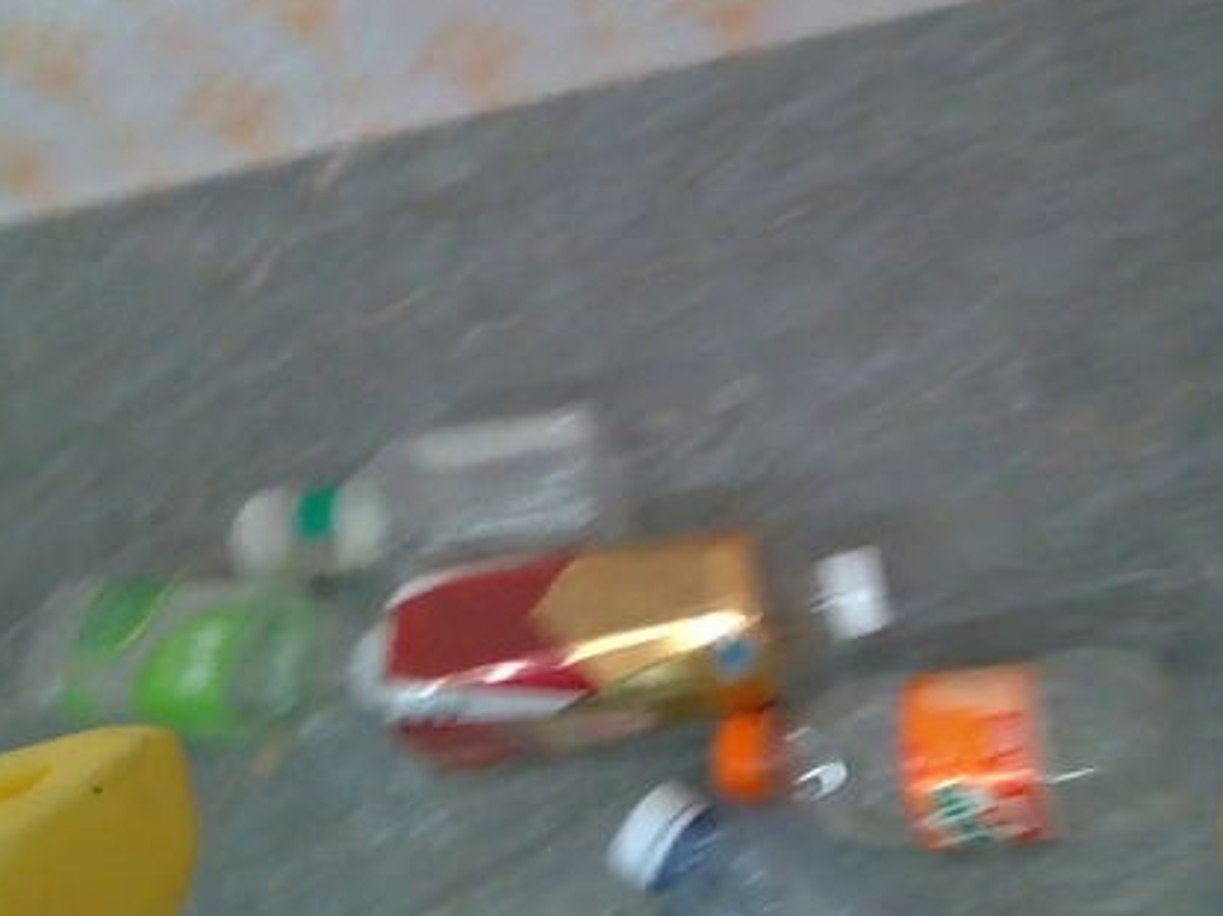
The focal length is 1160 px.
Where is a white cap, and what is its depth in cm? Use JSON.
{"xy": [853, 590], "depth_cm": 41.4}
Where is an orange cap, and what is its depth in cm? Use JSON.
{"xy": [747, 746], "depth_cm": 40.7}
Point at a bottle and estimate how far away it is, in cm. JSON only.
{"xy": [1056, 746], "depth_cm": 36.3}
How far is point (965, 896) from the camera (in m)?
0.398
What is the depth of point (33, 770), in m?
0.081
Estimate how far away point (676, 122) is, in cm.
61.8
